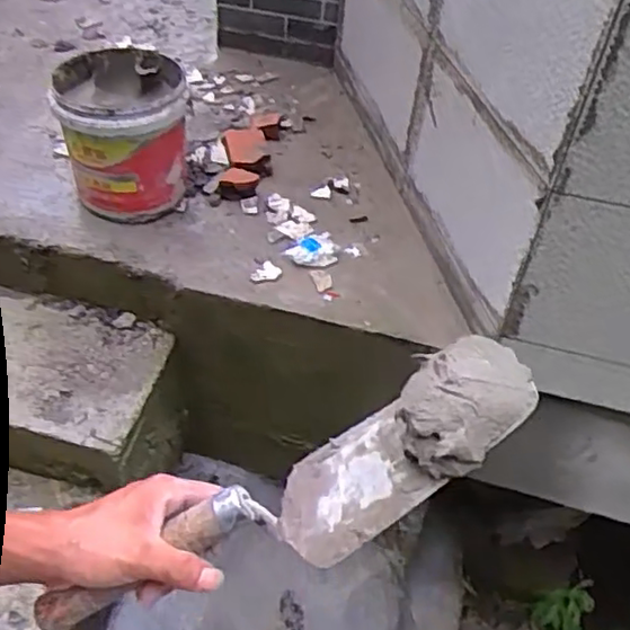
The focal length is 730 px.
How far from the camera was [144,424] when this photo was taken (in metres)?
1.424

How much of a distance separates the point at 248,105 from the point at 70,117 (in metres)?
0.832

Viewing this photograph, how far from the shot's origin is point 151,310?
5.030 ft

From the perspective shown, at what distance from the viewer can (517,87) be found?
4.113ft

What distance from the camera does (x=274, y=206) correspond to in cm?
170.0

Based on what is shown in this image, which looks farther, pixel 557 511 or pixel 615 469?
pixel 557 511

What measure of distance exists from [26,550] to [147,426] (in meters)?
0.957

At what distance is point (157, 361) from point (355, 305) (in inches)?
16.75

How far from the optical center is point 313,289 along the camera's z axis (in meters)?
1.504

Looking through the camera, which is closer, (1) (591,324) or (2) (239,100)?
(1) (591,324)

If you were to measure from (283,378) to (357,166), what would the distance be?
749 millimetres

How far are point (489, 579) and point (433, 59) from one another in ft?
6.221

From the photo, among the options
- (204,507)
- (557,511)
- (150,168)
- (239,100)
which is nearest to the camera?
(204,507)

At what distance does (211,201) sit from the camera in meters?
1.695

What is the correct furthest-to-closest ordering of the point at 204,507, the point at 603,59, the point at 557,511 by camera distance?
the point at 557,511, the point at 603,59, the point at 204,507

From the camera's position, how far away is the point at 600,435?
1.509 meters

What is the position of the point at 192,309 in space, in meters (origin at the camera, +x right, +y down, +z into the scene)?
(-0.253, -0.012, 1.509)

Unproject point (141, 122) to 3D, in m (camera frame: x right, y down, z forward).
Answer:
(-0.323, -0.359, 1.356)

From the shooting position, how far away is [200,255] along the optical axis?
1552mm

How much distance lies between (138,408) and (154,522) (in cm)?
93.1

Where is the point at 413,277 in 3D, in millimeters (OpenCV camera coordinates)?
(217, -82, 1622)

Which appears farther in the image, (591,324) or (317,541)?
(591,324)

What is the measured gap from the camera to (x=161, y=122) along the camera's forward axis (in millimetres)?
1409
